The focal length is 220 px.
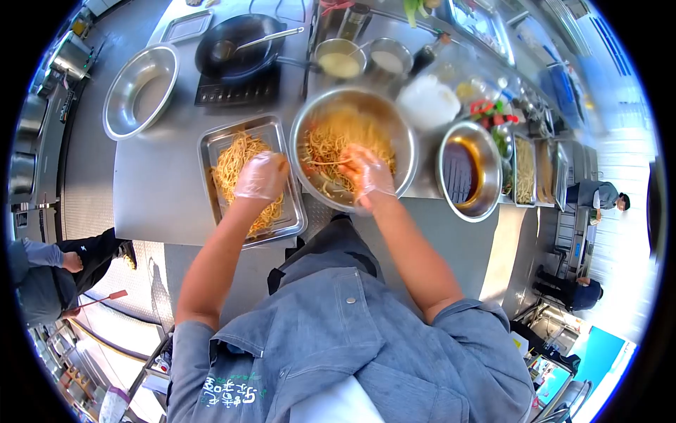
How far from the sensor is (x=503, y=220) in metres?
1.854

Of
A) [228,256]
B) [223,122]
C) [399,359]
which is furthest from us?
[223,122]

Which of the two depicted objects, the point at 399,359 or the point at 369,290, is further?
the point at 369,290

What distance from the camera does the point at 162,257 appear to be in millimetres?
1264

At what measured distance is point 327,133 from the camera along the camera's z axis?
60.4 cm

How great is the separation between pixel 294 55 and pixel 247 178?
0.588 metres

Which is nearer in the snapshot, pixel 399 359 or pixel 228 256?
pixel 399 359

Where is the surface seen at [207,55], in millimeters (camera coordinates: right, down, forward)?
(-419, -512, 479)

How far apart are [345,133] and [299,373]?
58.6 cm

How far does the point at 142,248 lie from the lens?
4.029 feet

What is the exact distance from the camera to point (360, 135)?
0.614 metres

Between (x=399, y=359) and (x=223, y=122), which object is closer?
(x=399, y=359)

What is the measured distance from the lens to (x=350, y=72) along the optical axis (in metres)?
0.593

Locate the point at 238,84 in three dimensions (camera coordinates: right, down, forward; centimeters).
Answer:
(-30.5, -39.9, 54.7)

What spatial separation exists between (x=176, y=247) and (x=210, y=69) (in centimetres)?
130.5

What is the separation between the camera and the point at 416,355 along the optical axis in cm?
20.0

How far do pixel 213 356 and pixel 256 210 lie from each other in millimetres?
260

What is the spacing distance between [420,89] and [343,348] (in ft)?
2.056

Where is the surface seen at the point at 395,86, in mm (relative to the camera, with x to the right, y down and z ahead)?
(221, -461, 683)

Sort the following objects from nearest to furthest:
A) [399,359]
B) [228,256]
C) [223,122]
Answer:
1. [399,359]
2. [228,256]
3. [223,122]

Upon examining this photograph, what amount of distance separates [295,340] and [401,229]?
265 millimetres

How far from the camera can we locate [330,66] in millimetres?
577

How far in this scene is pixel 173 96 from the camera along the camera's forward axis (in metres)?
0.557
